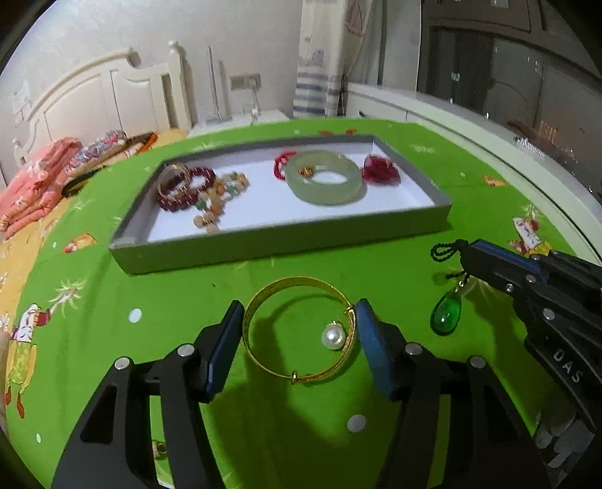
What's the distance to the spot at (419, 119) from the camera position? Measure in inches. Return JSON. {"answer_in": 18.8}
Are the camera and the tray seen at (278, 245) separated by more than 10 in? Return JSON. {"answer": false}
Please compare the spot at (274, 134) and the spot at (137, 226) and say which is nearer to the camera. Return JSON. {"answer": "spot at (137, 226)"}
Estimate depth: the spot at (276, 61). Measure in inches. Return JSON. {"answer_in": 39.6}
